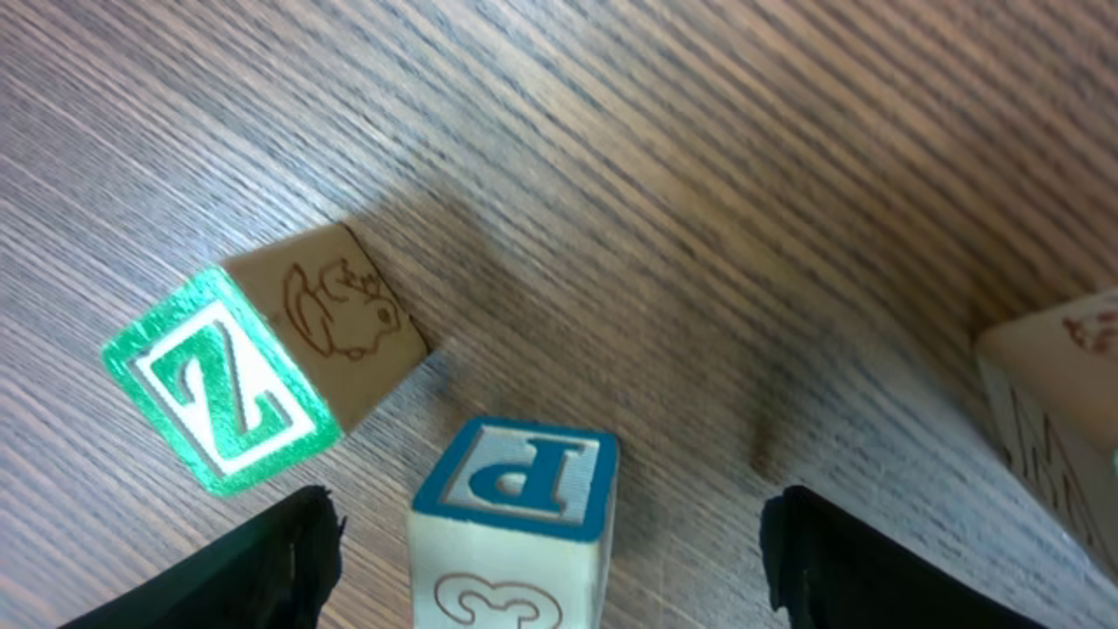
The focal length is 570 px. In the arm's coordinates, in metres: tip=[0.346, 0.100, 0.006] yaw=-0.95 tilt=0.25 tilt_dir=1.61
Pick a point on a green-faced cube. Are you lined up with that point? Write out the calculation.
Green-faced cube: pixel (266, 357)
Where the gripper would land: (554, 516)
Offset right in the image ≈ -0.037 m
Offset up in the image ≈ 0.033 m
Image right, in the arm's axes = (cos(yaw), sin(yaw)) = (cos(-0.95), sin(-0.95)) = (0.582, -0.813)
Image up, in the arm's axes = (-sin(yaw), cos(yaw)) = (0.813, 0.582)
Move = offset right · image right + offset up · image up = -0.037 · (0.582, -0.813) + 0.033 · (0.813, 0.582) = (0.005, 0.049) m
Target = tip + move = (0.346, 0.100) + (0.005, 0.049) = (0.351, 0.149) m
Length of the move = √(0.005² + 0.049²) = 0.049 m
Lined up (within 0.02 m)? 0.049 ≥ 0.02, so no
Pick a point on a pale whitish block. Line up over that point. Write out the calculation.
Pale whitish block: pixel (510, 521)
Where the gripper would land: (554, 516)
Offset right in the image ≈ -0.004 m
Offset up in the image ≈ 0.008 m
Image right, in the arm's axes = (cos(yaw), sin(yaw)) = (cos(-0.95), sin(-0.95)) = (0.582, -0.813)
Image up, in the arm's axes = (-sin(yaw), cos(yaw)) = (0.813, 0.582)
Move = offset right · image right + offset up · image up = -0.004 · (0.582, -0.813) + 0.008 · (0.813, 0.582) = (0.004, 0.008) m
Target = tip + move = (0.346, 0.100) + (0.004, 0.008) = (0.350, 0.108) m
Length of the move = √(0.004² + 0.008²) = 0.009 m
Lined up to begin with (within 0.02 m)? 0.009 < 0.02, so yes
